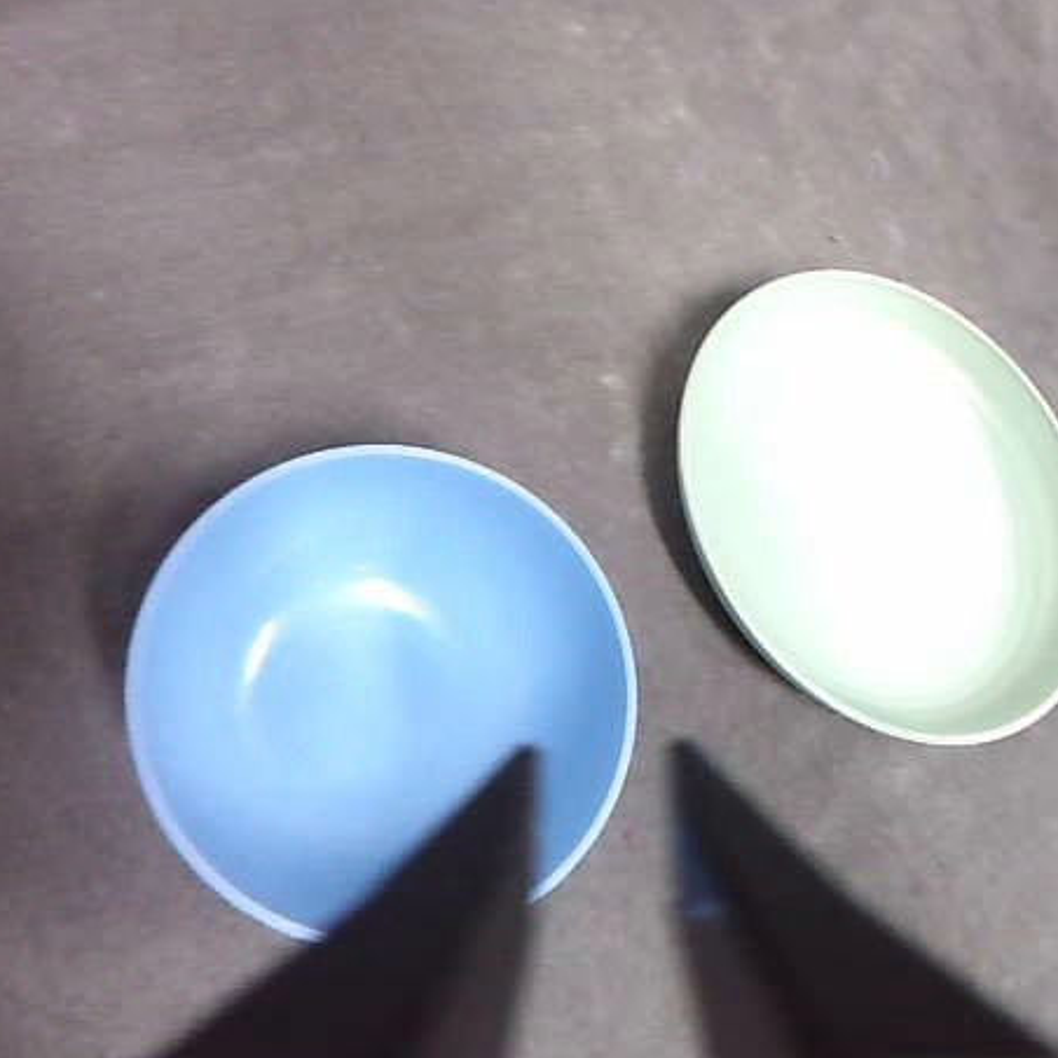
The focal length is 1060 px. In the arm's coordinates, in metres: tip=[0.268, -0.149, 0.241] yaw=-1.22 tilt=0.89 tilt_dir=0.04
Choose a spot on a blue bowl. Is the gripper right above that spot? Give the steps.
Blue bowl: at (373, 621)
Spot straight below the gripper: (340, 950)
Offset right in the picture ~ -0.002 m
Offset up in the picture ~ 0.097 m
Picture right, in the arm's axes = (cos(yaw), sin(yaw)) = (cos(-1.22), sin(-1.22)) = (0.344, -0.939)
Picture up, in the arm's axes = (-sin(yaw), cos(yaw)) = (0.939, 0.344)
Move = offset right * picture right + offset up * picture up = -0.002 * (0.344, -0.939) + 0.097 * (0.939, 0.344) = (0.090, 0.035) m
New position = tip + move = (0.268, -0.149) + (0.090, 0.035) = (0.358, -0.114) m
Distance to move = sqrt(0.090**2 + 0.035**2) = 0.097 m
Lined up (within 0.02 m)? 0.097 >= 0.02, so no
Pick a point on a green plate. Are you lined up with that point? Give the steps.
Green plate: at (888, 504)
Spot straight below the gripper: (340, 950)
Offset right in the picture ~ 0.206 m
Offset up in the picture ~ 0.179 m
Picture right, in the arm's axes = (cos(yaw), sin(yaw)) = (cos(-1.22), sin(-1.22)) = (0.344, -0.939)
Picture up, in the arm's axes = (-sin(yaw), cos(yaw)) = (0.939, 0.344)
Move = offset right * picture right + offset up * picture up = 0.206 * (0.344, -0.939) + 0.179 * (0.939, 0.344) = (0.239, -0.132) m
New position = tip + move = (0.268, -0.149) + (0.239, -0.132) = (0.507, -0.281) m
Distance to move = sqrt(0.239**2 + (-0.132)**2) = 0.273 m
Lined up (within 0.02 m)? 0.273 >= 0.02, so no
